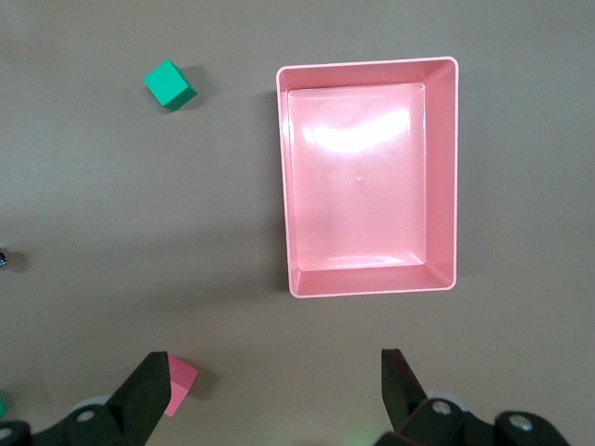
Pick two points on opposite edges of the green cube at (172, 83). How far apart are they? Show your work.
Real size ≈ 5.4 cm
Edges: (155, 97), (183, 75)
Size in the image = √((183 - 155)² + (97 - 75)²) = 36 px
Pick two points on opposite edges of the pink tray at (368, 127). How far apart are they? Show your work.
Real size ≈ 32.2 cm
Edges: (366, 62), (379, 291)
Size in the image = √((379 - 366)² + (291 - 62)²) = 229 px
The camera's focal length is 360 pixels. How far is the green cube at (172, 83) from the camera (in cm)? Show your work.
Depth = focal length × real size / size in the image = 360 × 5.4 / 36 = 54.0 cm
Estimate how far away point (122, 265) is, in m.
0.62
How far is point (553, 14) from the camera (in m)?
0.54
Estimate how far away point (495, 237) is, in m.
0.60
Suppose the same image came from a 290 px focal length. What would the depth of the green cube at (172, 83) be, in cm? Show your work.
Depth = focal length × real size / size in the image = 290 × 5.4 / 36 = 43.5 cm
